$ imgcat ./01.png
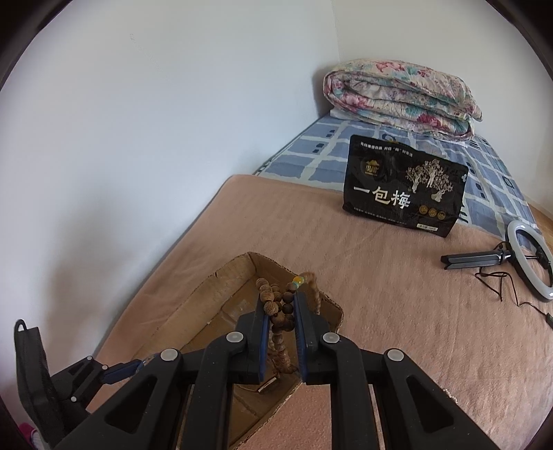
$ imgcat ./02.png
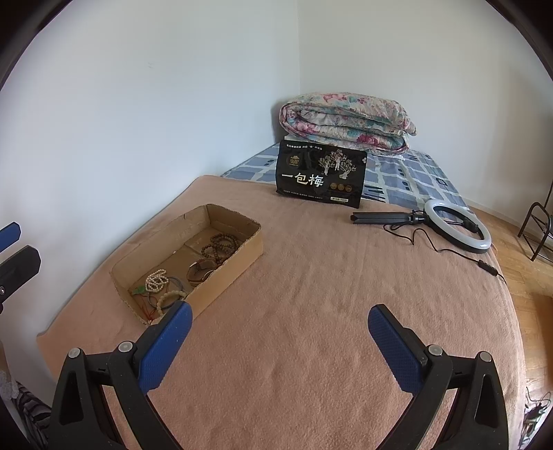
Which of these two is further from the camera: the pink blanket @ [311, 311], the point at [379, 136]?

point at [379, 136]

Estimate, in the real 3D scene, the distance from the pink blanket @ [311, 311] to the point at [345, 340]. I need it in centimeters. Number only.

6.9

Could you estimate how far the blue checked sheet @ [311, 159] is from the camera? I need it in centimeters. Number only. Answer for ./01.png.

61.2

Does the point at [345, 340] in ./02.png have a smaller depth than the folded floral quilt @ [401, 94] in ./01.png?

yes

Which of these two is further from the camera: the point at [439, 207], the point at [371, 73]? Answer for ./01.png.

point at [371, 73]

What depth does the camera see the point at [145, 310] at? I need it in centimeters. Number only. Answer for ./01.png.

32.0

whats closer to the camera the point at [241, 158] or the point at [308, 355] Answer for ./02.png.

point at [308, 355]

